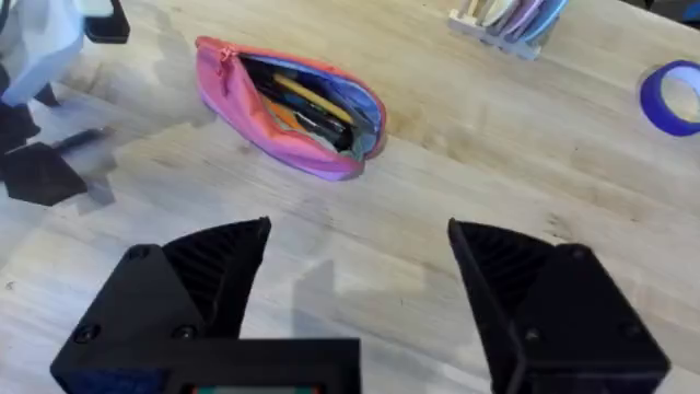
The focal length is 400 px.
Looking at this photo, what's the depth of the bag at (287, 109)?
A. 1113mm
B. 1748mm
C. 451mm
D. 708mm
C.
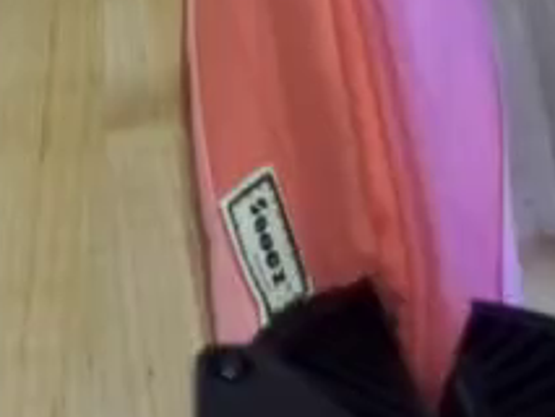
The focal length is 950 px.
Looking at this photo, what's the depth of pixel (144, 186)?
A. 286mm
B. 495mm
A.
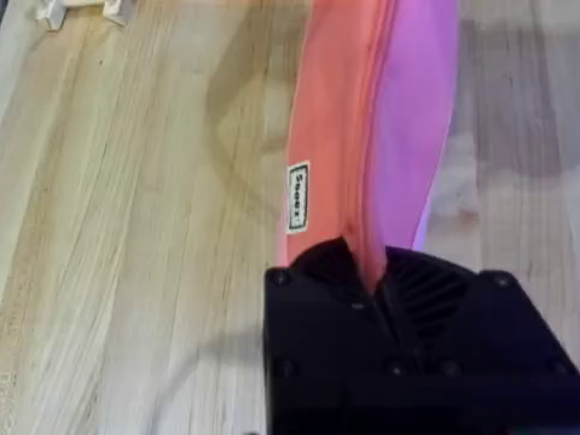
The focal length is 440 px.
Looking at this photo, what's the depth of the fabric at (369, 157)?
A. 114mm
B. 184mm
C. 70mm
B.
